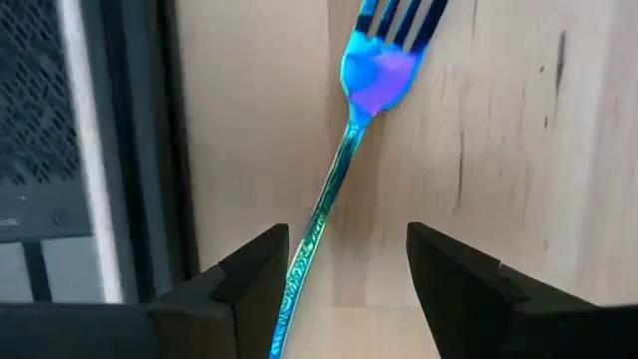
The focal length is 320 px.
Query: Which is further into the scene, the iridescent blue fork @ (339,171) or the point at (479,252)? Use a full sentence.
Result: Between the iridescent blue fork @ (339,171) and the point at (479,252), the more distant from the lens is the iridescent blue fork @ (339,171).
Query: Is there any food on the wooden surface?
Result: No, there's no food there.
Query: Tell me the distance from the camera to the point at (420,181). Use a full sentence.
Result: From the lens, the point at (420,181) is about 4 inches away.
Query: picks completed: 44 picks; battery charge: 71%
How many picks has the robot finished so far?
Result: The robot has completed 44 picks.
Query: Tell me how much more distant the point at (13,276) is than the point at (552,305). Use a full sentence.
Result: The extra depth of the point at (13,276) over the point at (552,305) is 3 inches.
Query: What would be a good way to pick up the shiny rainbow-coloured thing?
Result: Grip it gently by its patterned handle so the finish doesn't get scratched.
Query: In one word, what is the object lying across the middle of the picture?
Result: Fork
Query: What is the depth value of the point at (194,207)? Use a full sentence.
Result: The estimated depth of the point at (194,207) from the camera is 5 inches.
